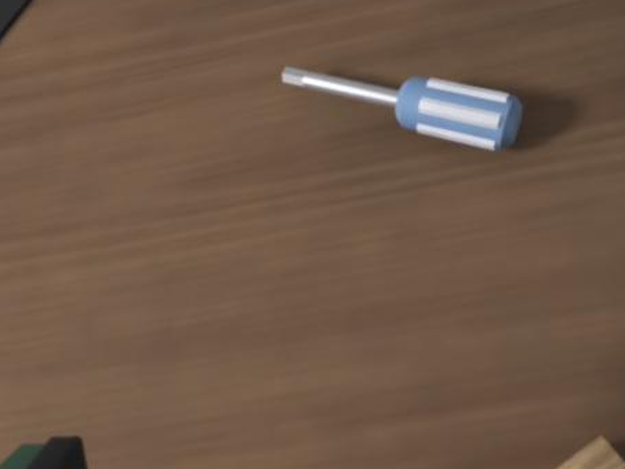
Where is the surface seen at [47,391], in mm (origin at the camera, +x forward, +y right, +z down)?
(217, -93, 55)

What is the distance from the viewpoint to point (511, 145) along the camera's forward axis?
22.1 centimetres

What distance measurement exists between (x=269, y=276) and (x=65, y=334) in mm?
78

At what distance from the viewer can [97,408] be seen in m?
0.21

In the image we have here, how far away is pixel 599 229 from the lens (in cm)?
19.8

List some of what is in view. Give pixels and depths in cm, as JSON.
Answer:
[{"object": "screwdriver", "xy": [431, 106], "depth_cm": 21.4}]

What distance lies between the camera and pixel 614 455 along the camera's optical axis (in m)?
0.14

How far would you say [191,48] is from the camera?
284 millimetres

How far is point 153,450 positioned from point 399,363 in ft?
0.28

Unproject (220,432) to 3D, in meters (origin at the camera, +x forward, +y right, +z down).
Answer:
(0.195, -0.030, 0.064)

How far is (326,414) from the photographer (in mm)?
190

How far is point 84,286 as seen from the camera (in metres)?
0.23

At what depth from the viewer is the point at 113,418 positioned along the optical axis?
0.676ft
